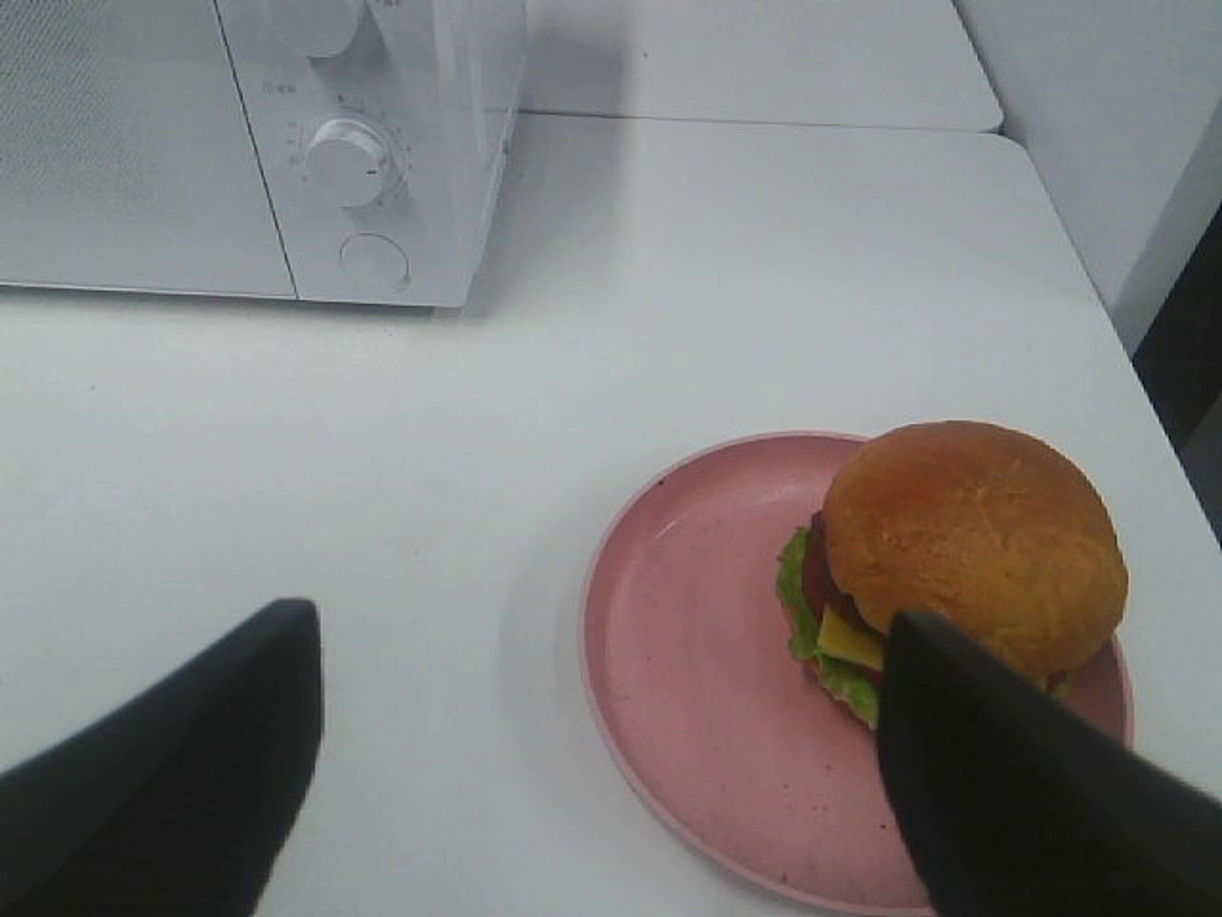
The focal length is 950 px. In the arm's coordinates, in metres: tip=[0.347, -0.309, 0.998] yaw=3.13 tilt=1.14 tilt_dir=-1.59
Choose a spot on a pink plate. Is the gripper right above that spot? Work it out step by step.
Pink plate: pixel (707, 648)
Where the gripper would land: below the picture
Offset right in the picture ~ 0.050 m
Offset up in the picture ~ 0.141 m
Picture right, in the arm's axes = (cos(yaw), sin(yaw)) = (cos(3.13), sin(3.13)) = (-1.000, 0.012)
Picture up, in the arm's axes = (-sin(yaw), cos(yaw)) = (-0.012, -1.000)
Move = offset right * picture right + offset up * picture up = 0.050 * (-1.000, 0.012) + 0.141 * (-0.012, -1.000) = (-0.052, -0.140) m
Goal = tip + move = (0.347, -0.309) + (-0.052, -0.140) = (0.295, -0.449) m
Length of the move = sqrt((-0.052)**2 + (-0.140)**2) = 0.149 m
Lined up (within 0.02 m)? 0.149 >= 0.02, so no
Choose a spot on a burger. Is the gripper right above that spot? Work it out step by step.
Burger: pixel (976, 543)
Where the gripper would land: below the picture
Offset right in the picture ~ 0.126 m
Offset up in the picture ~ 0.125 m
Picture right, in the arm's axes = (cos(yaw), sin(yaw)) = (cos(3.13), sin(3.13)) = (-1.000, 0.012)
Picture up, in the arm's axes = (-sin(yaw), cos(yaw)) = (-0.012, -1.000)
Move = offset right * picture right + offset up * picture up = 0.126 * (-1.000, 0.012) + 0.125 * (-0.012, -1.000) = (-0.128, -0.123) m
Goal = tip + move = (0.347, -0.309) + (-0.128, -0.123) = (0.219, -0.432) m
Length of the move = sqrt((-0.128)**2 + (-0.123)**2) = 0.178 m
Lined up (within 0.02 m)? 0.178 >= 0.02, so no
